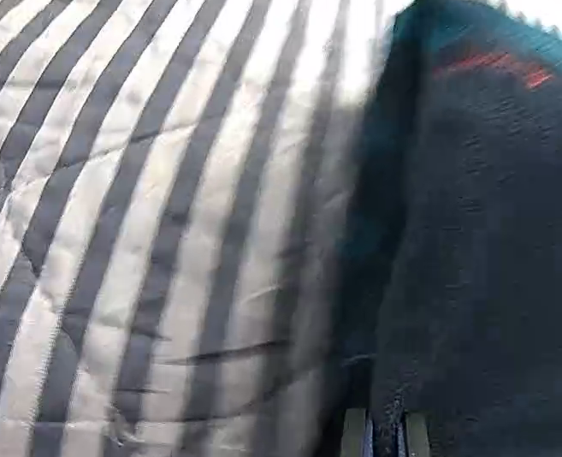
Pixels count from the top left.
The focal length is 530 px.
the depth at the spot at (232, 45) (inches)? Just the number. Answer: 8.9
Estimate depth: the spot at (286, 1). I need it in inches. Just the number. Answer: 10.2
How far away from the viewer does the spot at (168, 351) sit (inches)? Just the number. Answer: 6.1
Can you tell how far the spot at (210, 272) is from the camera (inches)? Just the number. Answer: 6.8
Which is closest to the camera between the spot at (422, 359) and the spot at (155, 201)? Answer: spot at (422, 359)
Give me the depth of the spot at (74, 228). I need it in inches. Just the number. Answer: 6.4
